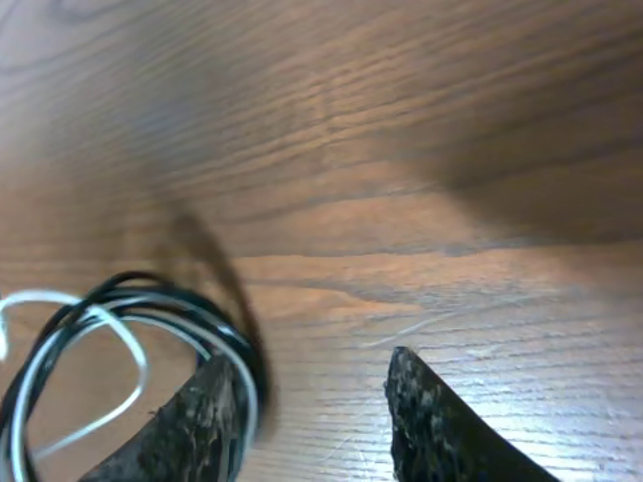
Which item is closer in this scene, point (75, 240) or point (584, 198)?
point (584, 198)

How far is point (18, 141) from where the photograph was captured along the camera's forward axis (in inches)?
13.39

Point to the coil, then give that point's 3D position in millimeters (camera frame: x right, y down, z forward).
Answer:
[109,350], at (-138, 71, 274)

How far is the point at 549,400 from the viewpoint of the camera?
156 mm

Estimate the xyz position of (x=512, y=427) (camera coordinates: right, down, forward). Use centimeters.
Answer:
(6.9, 6.8, 16.2)

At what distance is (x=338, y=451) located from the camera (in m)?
0.19

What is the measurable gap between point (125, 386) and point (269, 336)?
11.8cm

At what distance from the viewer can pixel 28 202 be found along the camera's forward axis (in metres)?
0.33

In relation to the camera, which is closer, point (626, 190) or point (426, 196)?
point (626, 190)

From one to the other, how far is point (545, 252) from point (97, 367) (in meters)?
0.27

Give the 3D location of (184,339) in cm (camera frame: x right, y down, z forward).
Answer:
(-7.3, 5.2, 22.8)

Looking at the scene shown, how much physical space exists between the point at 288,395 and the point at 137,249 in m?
0.13

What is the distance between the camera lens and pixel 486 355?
16.7cm

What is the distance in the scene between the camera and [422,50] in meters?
0.18

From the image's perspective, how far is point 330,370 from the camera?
7.77 inches

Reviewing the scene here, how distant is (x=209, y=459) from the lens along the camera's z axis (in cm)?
7.3

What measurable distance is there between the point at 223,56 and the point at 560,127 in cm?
17.1
